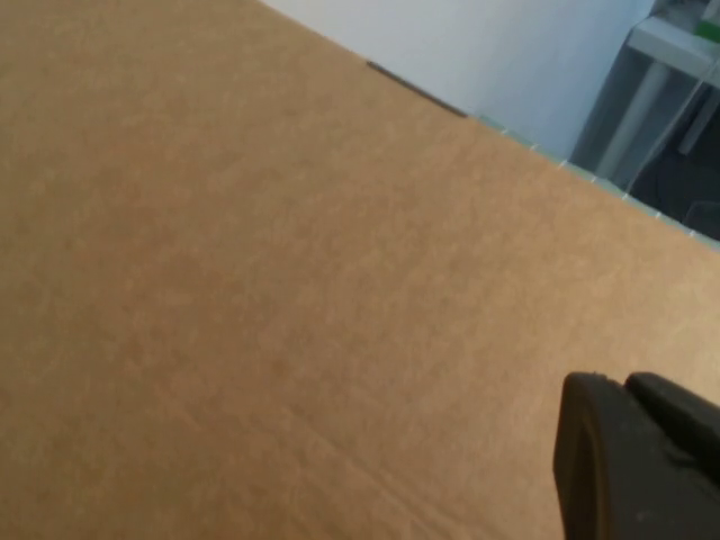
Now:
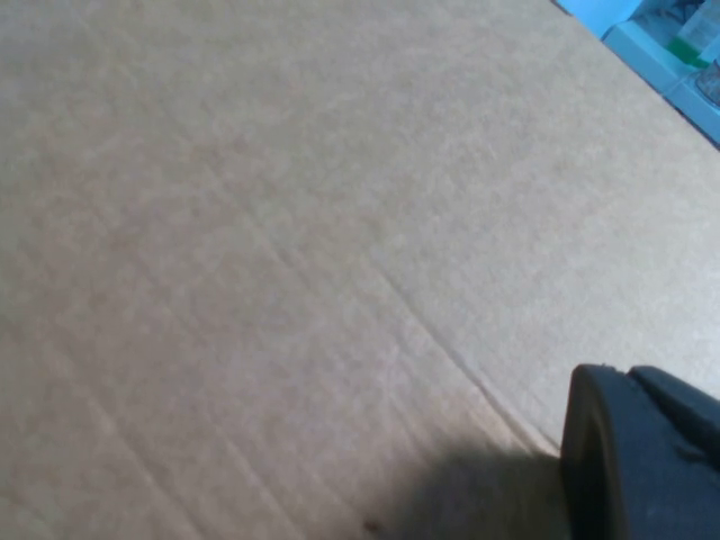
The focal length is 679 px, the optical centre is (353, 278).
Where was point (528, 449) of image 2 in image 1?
[425, 530]
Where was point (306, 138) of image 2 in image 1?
[215, 306]
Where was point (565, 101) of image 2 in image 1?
[459, 200]
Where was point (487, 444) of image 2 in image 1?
[387, 532]
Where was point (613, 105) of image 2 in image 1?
[509, 188]
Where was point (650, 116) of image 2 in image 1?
[549, 187]
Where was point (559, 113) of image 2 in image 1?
[454, 212]
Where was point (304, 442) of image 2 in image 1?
out of view
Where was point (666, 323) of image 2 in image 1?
hidden
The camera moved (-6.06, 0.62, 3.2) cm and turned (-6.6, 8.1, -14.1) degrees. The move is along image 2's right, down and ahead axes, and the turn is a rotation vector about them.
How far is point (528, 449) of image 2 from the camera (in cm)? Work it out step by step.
Same point in image 1: (425, 530)
Lens distortion: small
Corrected for the turn = (425, 530) rotated by (6.6, -8.1, 14.1) degrees = (277, 443)
Disparity in x = 277 - 528 = -251 px
Pixels from centre = 277 - 353 = -76 px
Depth = (focal length · move right - pixels from centre · move ahead) / disparity = (679 · (-6.06) - (-76) · 3.2) / (-251) = (-4114.74 - (-243.2)) / (-251) = -3871.54 / (-251) = 15.4 cm
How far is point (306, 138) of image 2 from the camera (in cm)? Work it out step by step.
Same point in image 1: (215, 306)
Lens distortion: small
Corrected for the turn = (215, 306) rotated by (6.6, -8.1, 14.1) degrees = (118, 180)
Disparity in x = 118 - 306 = -188 px
Pixels from centre = 118 - 353 = -235 px
Depth = (focal length · move right - pixels from centre · move ahead) / disparity = (679 · (-6.06) - (-235) · 3.2) / (-188) = (-4114.74 - (-752)) / (-188) = -3362.74 / (-188) = 17.9 cm
